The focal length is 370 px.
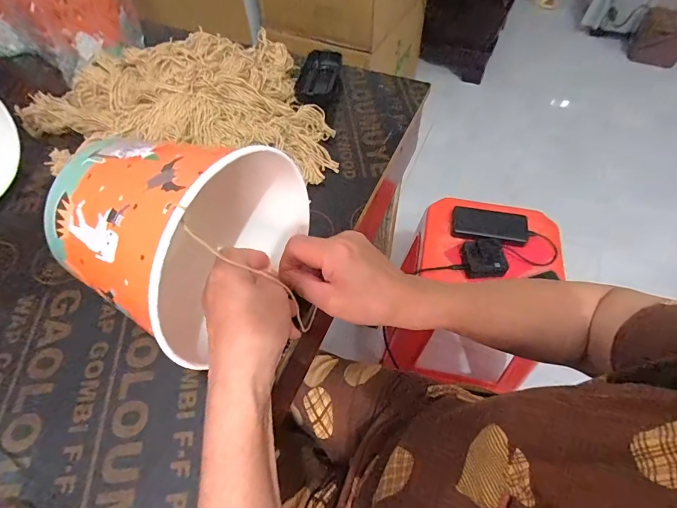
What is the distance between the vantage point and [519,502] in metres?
0.229

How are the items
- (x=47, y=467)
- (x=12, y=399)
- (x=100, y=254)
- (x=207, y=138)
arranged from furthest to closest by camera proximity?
(x=207, y=138) → (x=12, y=399) → (x=47, y=467) → (x=100, y=254)

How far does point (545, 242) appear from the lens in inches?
30.99

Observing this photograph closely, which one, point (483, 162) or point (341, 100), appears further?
point (483, 162)

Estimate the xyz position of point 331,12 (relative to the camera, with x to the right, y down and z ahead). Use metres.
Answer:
(-0.024, -0.841, 1.271)

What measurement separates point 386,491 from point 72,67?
69.6 cm

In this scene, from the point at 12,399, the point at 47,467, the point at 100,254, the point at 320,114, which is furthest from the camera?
the point at 320,114

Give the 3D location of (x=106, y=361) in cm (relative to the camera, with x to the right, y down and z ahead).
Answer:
(-20.2, 9.3, 31.7)

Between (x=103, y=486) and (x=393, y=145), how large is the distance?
439 mm

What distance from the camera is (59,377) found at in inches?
12.30

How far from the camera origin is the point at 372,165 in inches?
17.56

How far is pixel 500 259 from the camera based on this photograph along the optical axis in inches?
29.36

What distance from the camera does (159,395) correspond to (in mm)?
301

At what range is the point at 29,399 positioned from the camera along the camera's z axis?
30.1cm

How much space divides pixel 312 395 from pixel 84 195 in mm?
444

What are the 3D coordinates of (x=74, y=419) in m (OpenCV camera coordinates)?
(-0.212, 0.133, 0.293)

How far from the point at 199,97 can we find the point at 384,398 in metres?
0.456

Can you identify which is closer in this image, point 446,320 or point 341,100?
point 446,320

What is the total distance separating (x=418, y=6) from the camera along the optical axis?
1547 mm

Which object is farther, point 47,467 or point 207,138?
point 207,138

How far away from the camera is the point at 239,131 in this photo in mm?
412

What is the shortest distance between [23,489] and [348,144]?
444mm

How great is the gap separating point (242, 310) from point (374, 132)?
0.329m
